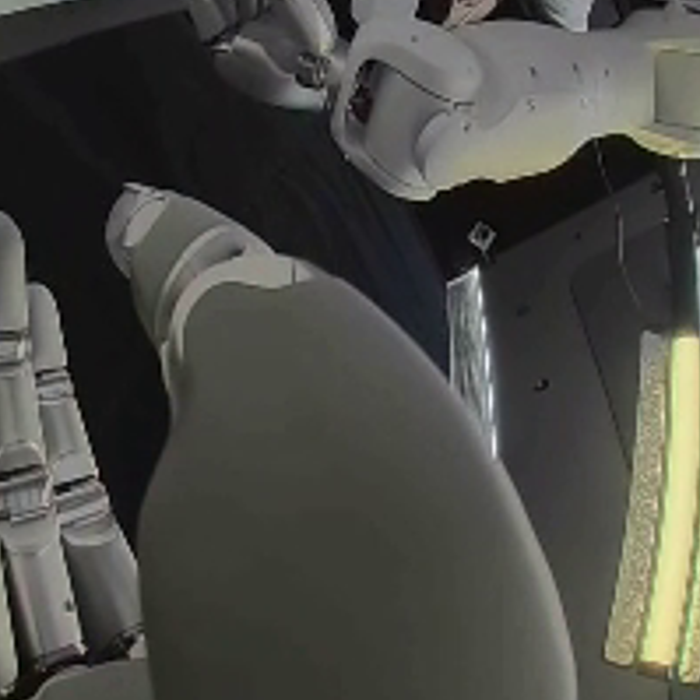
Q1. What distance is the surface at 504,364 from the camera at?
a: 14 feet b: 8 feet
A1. b

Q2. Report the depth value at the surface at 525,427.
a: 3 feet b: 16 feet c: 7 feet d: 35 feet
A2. c

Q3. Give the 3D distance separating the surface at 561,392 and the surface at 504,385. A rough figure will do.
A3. 1 foot

